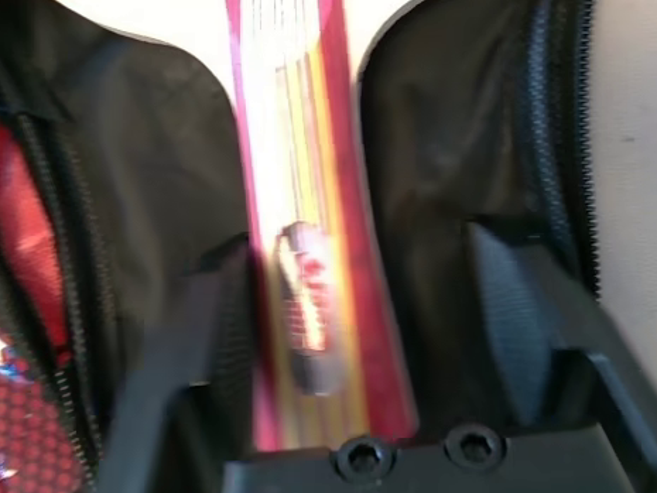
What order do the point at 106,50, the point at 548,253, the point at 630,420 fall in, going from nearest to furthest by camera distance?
1. the point at 630,420
2. the point at 548,253
3. the point at 106,50

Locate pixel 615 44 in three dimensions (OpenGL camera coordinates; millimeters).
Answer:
(68, 48, -124)

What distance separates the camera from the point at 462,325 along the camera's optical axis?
13.6 cm

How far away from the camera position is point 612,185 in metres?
0.127

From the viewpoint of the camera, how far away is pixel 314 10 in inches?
4.70

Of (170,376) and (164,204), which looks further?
(164,204)

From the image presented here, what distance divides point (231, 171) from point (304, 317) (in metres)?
0.046

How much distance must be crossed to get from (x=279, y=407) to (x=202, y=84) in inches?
3.28

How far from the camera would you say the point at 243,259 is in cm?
12.0

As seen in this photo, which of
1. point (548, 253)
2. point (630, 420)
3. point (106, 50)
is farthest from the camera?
point (106, 50)

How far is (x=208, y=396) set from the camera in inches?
3.53

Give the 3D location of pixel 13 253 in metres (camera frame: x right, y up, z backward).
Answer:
(-0.085, -0.002, -0.156)

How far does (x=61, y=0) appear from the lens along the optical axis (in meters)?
0.134

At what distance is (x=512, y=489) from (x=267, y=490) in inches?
1.11

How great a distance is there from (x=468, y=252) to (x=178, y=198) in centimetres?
7.7

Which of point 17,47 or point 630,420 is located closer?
point 630,420

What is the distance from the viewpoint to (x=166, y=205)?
0.150m

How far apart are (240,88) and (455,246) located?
0.063 m

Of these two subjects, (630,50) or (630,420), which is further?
(630,50)

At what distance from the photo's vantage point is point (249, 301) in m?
0.118

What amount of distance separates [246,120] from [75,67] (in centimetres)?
6.3

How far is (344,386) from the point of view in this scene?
122 millimetres

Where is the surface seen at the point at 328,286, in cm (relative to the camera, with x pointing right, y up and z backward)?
(0.0, -0.8, -12.1)
